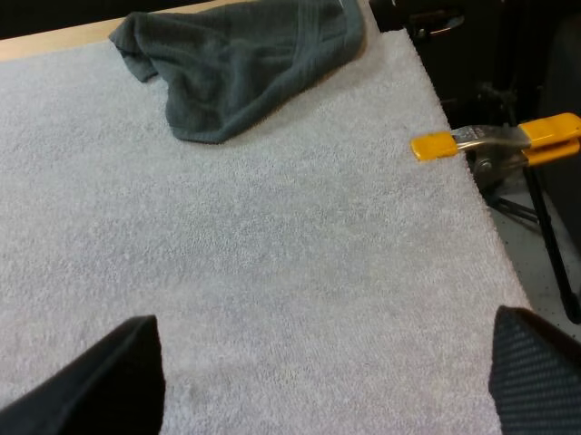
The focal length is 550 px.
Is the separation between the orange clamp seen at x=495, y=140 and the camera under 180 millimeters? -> nope
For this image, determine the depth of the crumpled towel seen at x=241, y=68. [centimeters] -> approximately 46 centimeters
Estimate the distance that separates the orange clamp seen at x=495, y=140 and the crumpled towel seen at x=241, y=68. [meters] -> approximately 0.21 meters
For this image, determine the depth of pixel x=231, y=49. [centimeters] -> approximately 48 centimeters
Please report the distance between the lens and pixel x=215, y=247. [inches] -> approximately 15 inches
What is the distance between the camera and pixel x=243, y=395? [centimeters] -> approximately 30 centimeters
